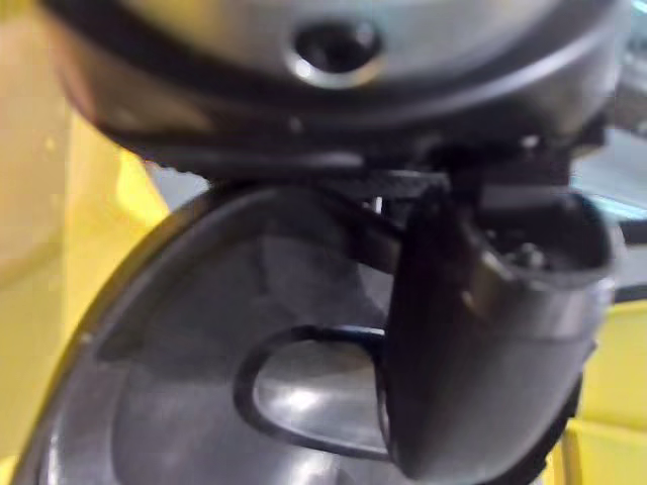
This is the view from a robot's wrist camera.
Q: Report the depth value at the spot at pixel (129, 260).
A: Around 6.6 cm.
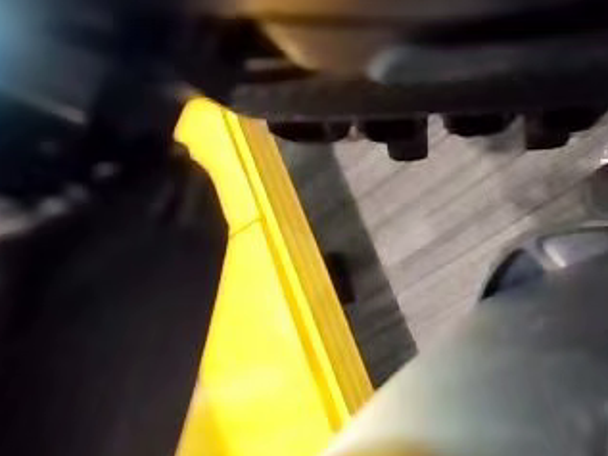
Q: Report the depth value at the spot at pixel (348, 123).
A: Around 9.9 cm.
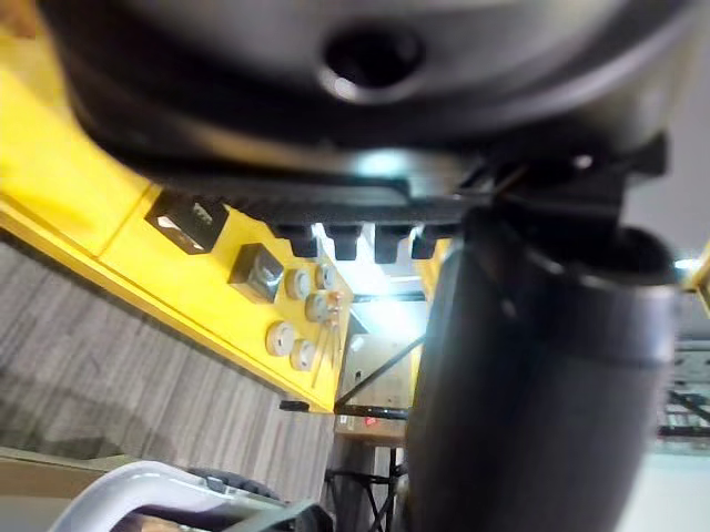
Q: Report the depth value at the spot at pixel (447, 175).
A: Around 5.1 cm.
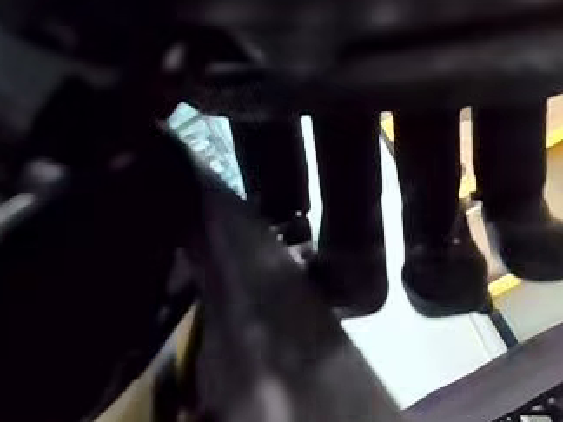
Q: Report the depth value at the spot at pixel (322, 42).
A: Around 5.6 cm.
